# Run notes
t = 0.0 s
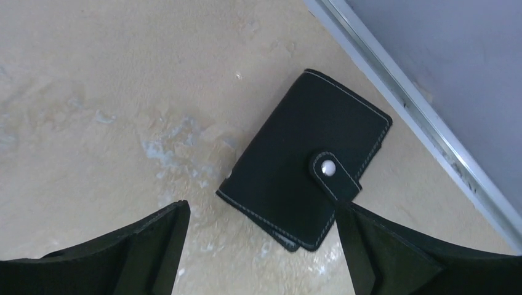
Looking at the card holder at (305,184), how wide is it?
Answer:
106 mm
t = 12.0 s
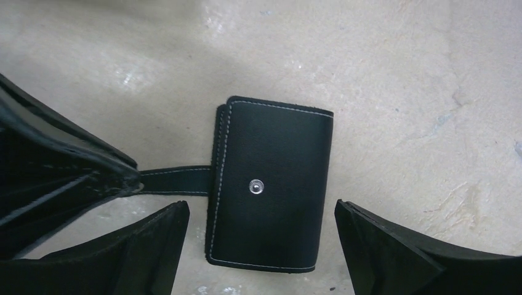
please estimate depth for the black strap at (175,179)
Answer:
178 mm
